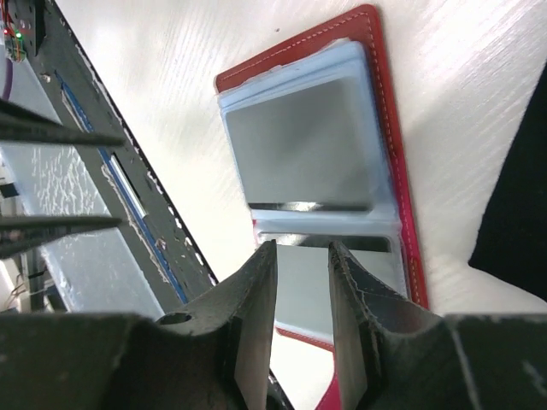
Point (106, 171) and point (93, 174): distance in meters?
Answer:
About 0.042 meters, straight-line.
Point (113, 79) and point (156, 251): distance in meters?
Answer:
About 0.151 meters, straight-line.
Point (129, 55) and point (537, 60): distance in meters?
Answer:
About 0.268 meters, straight-line.
